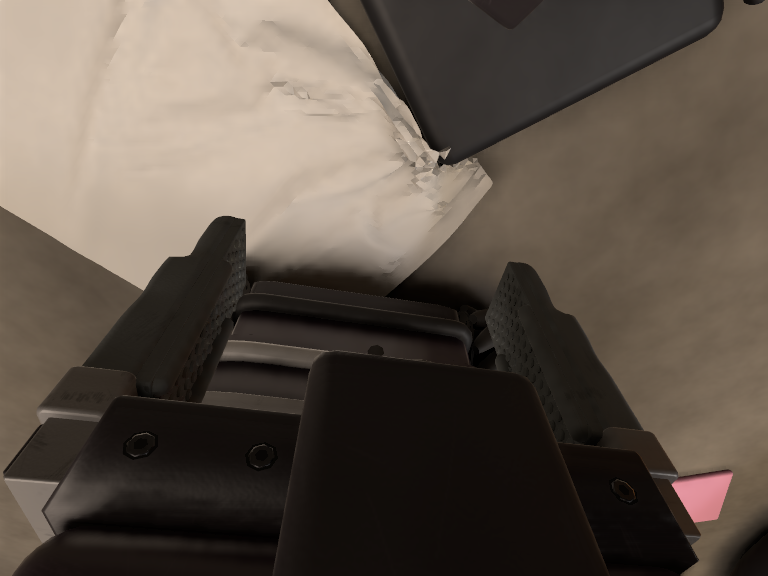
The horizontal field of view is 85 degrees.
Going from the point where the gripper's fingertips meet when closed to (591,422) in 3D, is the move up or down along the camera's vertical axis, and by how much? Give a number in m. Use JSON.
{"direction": "down", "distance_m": 0.037}

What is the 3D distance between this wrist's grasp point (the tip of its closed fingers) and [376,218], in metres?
0.322

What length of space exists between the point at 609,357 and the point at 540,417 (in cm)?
63.8

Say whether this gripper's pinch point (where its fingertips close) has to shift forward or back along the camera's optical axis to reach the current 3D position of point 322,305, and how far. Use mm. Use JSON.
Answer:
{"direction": "forward", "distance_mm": 272}

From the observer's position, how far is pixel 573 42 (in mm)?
346

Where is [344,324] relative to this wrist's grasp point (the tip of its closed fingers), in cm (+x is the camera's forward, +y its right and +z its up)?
(27.7, -3.8, -4.4)

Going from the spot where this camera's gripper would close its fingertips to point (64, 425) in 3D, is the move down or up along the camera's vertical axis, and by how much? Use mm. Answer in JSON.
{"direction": "down", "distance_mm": 30}

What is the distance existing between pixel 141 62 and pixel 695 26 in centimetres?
47.4

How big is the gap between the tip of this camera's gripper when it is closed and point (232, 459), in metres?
0.102

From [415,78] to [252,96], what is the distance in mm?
155

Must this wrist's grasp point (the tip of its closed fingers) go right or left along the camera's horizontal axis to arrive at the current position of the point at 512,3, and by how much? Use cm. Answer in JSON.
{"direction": "right", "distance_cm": 4.4}

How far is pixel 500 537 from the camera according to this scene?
4.0cm

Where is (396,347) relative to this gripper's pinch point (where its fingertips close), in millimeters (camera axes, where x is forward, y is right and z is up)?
(263, 16, -66)

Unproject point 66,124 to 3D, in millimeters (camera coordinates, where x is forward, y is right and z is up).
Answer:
(412, -312, 161)

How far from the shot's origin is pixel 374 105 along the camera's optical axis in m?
0.385

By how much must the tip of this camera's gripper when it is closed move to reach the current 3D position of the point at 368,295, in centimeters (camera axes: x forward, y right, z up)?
(33.3, -1.5, -1.5)

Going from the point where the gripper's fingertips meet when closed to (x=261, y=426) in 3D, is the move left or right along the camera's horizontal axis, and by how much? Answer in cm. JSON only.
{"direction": "left", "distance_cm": 1.7}

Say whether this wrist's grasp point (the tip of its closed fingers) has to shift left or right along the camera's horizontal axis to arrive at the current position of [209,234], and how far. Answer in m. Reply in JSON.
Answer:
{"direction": "left", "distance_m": 0.051}

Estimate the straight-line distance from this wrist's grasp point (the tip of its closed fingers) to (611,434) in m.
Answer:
0.093

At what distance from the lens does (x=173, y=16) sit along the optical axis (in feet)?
1.186
